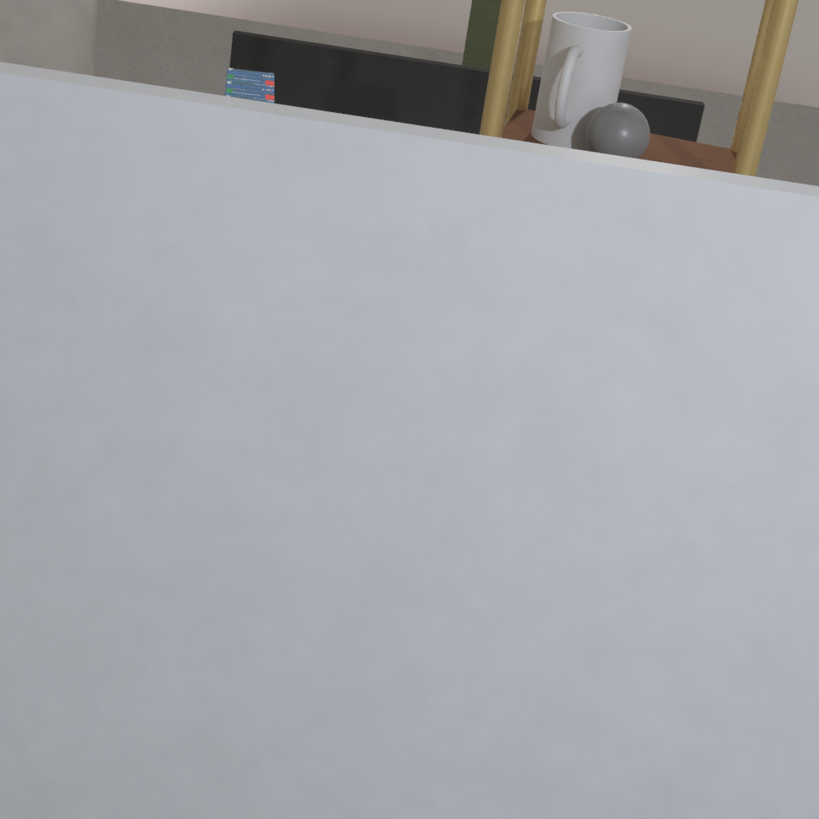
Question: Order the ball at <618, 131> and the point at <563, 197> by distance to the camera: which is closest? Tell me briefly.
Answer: The closer one is the point at <563, 197>.

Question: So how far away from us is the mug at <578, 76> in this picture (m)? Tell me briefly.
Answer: It's about 1.42 m away.

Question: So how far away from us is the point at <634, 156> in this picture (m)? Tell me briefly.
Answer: That's 1.39 m.

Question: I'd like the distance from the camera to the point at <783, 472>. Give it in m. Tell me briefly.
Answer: The depth is 0.85 m.

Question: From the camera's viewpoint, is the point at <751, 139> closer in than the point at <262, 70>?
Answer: yes

